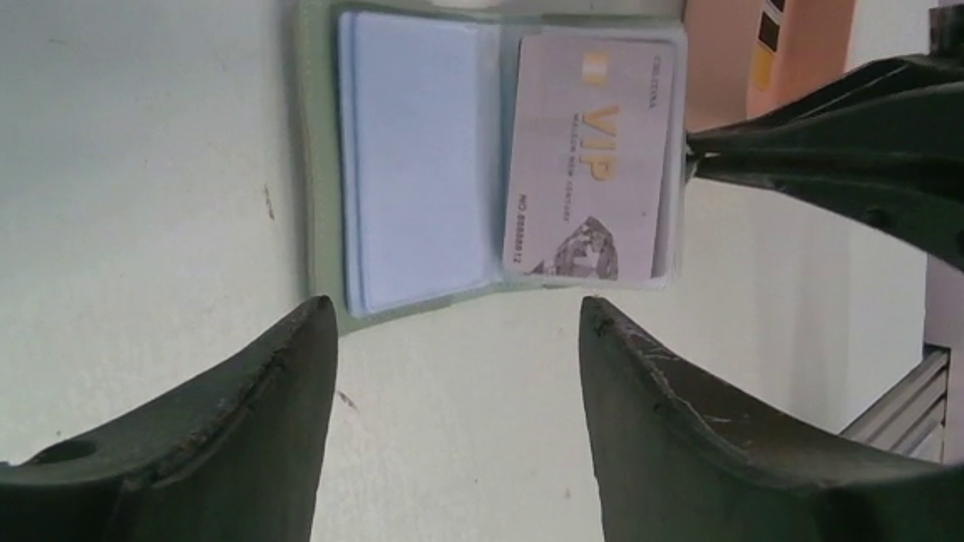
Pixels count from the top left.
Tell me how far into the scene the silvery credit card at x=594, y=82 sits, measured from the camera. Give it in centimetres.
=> 26.0 cm
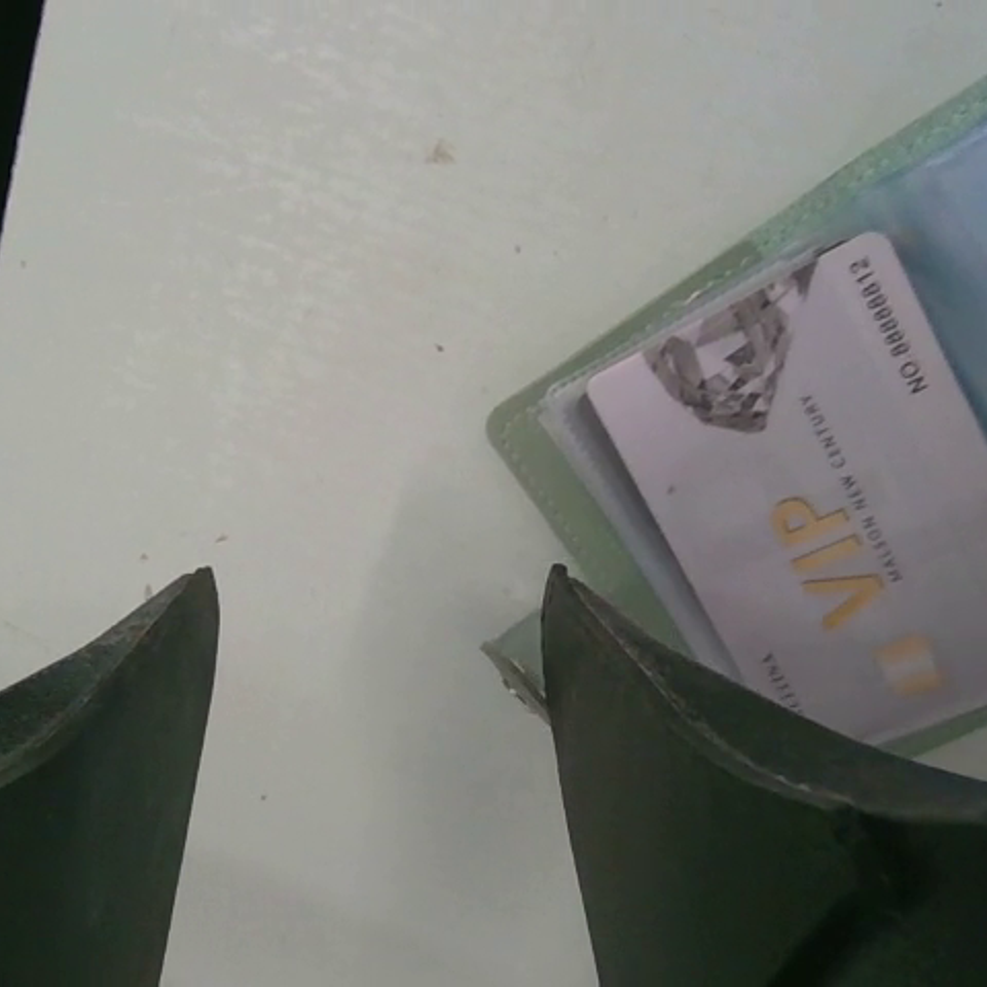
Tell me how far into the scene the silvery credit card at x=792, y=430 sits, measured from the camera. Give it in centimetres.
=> 16.5 cm
